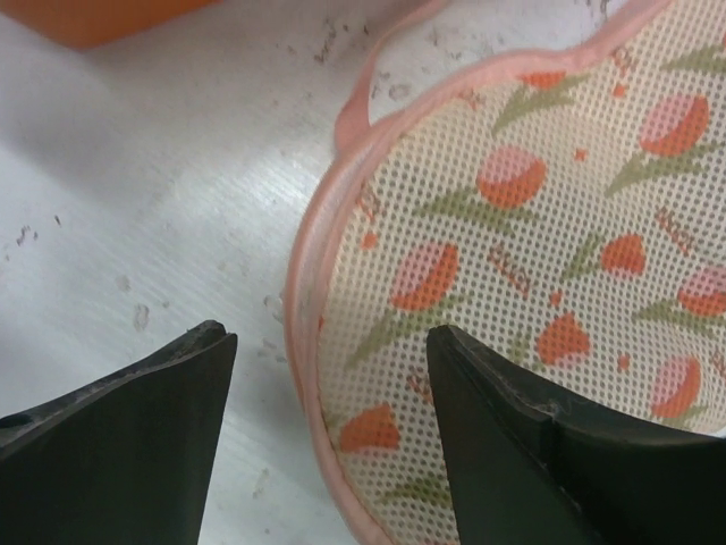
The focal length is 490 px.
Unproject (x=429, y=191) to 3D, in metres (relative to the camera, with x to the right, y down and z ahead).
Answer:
(0.022, -0.027, 0.164)

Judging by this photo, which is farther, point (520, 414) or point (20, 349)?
point (20, 349)

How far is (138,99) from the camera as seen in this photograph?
0.698 feet

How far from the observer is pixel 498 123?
174mm

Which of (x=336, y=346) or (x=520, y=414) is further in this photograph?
(x=336, y=346)

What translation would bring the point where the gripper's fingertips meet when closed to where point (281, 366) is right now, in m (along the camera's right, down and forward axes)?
(-0.025, 0.023, 0.068)

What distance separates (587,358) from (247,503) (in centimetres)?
15.4

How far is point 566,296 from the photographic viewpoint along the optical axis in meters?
0.19

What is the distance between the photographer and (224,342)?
0.463 ft

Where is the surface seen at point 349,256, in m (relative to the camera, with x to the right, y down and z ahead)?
(-0.004, -0.005, 0.157)

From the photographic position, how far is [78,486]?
0.202ft

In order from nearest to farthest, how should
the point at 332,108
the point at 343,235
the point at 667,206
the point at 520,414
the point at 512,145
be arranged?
the point at 520,414
the point at 343,235
the point at 512,145
the point at 667,206
the point at 332,108

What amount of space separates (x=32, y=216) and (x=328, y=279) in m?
0.14

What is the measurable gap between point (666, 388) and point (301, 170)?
173 millimetres

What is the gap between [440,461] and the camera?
6.64 inches

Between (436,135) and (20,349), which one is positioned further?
(20,349)

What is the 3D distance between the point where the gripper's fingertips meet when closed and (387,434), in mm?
45

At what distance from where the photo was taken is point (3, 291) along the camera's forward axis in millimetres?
204

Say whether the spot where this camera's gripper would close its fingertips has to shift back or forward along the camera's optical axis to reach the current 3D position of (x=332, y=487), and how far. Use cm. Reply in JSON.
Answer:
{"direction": "forward", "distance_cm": 1.9}

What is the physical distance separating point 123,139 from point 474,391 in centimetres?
18.8

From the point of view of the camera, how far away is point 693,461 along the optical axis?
4.5 cm

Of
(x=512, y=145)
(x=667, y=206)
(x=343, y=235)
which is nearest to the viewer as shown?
(x=343, y=235)

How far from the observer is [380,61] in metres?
0.23

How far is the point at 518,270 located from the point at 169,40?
0.18 m

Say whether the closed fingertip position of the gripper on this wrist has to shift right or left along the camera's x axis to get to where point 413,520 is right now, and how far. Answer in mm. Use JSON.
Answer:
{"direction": "right", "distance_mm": 28}

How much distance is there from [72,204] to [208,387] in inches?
5.38

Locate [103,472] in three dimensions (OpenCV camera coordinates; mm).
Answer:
(-37, 29, 68)
